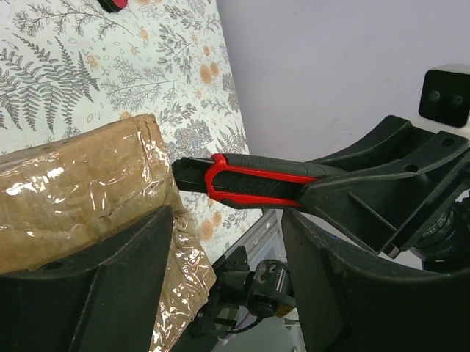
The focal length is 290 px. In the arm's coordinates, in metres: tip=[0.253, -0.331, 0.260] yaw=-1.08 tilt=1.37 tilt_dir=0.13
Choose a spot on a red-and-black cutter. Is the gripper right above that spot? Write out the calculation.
Red-and-black cutter: pixel (240, 181)
Where the gripper would land: (189, 216)
Offset right in the picture ≈ 0.014 m
Offset up in the picture ≈ 0.020 m
Picture right, in the arm's axes = (cos(yaw), sin(yaw)) = (cos(-1.08), sin(-1.08)) = (0.471, -0.882)
Picture up, in the arm's axes = (-sin(yaw), cos(yaw)) = (0.882, 0.471)
Move = offset right * picture right + offset up * picture up = 0.014 * (0.471, -0.882) + 0.020 * (0.882, 0.471) = (0.024, -0.003) m
New position = tip + move = (0.253, -0.331) + (0.024, -0.003) = (0.277, -0.334) m
Length of the move = sqrt(0.024^2 + (-0.003)^2) = 0.024 m
Lined up (within 0.02 m)? 0.024 >= 0.02, so no
